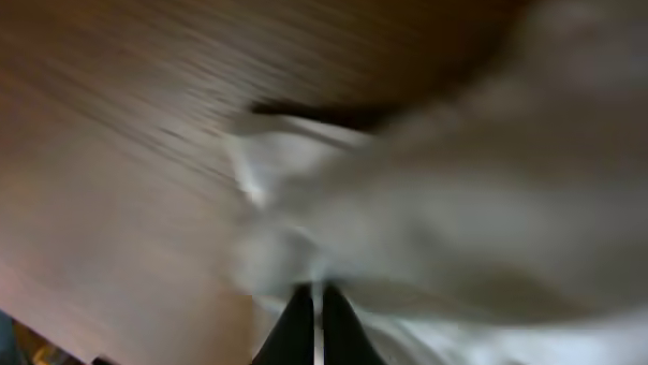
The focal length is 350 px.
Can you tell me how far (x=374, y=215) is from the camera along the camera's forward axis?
0.094 meters

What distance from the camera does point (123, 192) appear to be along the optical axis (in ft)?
0.484

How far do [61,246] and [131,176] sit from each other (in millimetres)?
122

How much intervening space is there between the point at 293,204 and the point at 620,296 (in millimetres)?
84

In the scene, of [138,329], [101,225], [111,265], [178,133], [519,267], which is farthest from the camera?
[138,329]

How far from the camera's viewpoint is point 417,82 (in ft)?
0.241

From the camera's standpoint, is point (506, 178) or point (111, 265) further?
point (111, 265)

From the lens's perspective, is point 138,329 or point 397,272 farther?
point 138,329

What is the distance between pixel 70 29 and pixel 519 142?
0.129 m

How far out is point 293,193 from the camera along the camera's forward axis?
0.103m

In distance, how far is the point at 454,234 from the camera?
87 millimetres

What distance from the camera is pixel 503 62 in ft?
0.214

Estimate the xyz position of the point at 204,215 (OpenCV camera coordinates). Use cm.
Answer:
(-4.6, 1.2, 13.3)

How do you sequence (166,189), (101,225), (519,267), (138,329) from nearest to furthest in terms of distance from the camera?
(519,267), (166,189), (101,225), (138,329)

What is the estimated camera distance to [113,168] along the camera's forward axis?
14.0cm

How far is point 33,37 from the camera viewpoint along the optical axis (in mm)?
114

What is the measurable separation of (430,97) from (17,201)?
0.791 ft

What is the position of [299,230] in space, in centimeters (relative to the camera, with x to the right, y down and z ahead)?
(-0.8, 1.5, 10.9)

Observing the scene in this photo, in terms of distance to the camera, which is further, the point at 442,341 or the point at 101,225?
the point at 101,225

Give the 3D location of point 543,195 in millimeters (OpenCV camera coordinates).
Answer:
(47, 3, 75)

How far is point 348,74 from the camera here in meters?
0.079

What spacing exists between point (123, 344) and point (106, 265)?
4.83 inches

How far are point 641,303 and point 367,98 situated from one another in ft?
0.254
